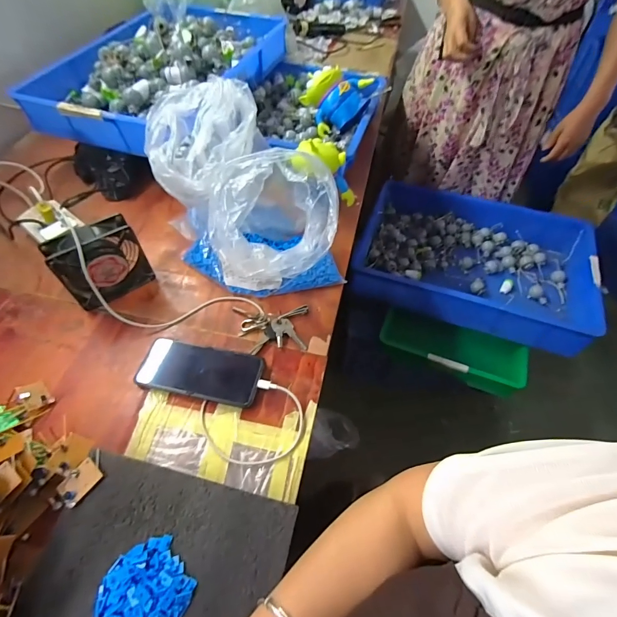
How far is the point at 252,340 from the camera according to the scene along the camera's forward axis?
54.3cm

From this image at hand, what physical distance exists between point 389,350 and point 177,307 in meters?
0.772

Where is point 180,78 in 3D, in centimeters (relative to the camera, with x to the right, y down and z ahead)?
(-28.7, -51.6, 79.8)

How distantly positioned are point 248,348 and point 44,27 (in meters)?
1.080

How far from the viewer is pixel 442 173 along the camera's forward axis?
112.4 centimetres

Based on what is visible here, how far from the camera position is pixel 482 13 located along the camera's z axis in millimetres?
857

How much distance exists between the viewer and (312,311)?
0.577 meters

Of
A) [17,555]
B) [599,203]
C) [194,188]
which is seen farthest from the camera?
[599,203]

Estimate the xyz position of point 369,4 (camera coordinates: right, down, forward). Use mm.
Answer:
(261, -1305, 1527)

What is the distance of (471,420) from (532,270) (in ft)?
1.694

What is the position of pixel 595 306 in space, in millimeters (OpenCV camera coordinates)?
(709, -6, 879)

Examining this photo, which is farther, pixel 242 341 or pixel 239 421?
pixel 242 341

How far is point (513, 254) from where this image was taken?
1.095 m

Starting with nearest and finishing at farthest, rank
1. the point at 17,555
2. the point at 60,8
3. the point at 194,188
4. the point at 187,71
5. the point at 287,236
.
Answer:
the point at 17,555 → the point at 194,188 → the point at 287,236 → the point at 187,71 → the point at 60,8

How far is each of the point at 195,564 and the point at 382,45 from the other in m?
1.601

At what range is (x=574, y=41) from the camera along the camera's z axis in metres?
0.890

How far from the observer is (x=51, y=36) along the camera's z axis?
0.956m

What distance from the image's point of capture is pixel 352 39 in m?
1.334

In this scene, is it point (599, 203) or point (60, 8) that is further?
point (599, 203)

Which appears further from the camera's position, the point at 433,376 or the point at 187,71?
the point at 433,376

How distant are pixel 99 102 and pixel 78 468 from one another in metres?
0.777

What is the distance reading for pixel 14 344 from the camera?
541 millimetres

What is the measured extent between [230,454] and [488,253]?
3.281 ft
